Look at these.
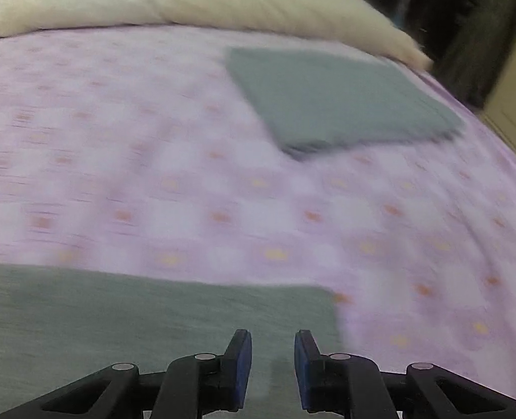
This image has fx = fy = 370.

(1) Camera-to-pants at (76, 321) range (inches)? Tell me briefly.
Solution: 7.7 inches or so.
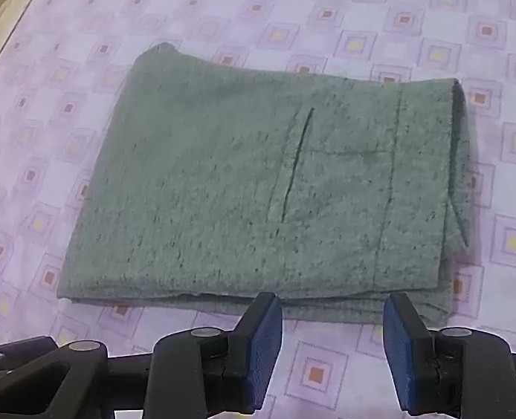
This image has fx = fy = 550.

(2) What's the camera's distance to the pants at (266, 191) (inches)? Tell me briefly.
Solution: About 16.3 inches.
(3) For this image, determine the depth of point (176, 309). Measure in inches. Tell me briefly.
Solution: Somewhere near 15.7 inches.
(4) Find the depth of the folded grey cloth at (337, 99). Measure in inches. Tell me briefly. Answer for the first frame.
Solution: Depth: 17.0 inches.
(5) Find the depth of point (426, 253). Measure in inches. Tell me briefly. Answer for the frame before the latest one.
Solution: Somewhere near 11.2 inches.
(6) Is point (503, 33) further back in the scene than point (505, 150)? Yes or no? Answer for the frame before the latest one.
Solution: yes
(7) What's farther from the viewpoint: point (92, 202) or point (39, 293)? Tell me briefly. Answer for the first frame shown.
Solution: Point (92, 202) is further.
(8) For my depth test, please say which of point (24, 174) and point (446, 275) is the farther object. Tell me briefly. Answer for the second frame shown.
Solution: Point (24, 174), I'd say.
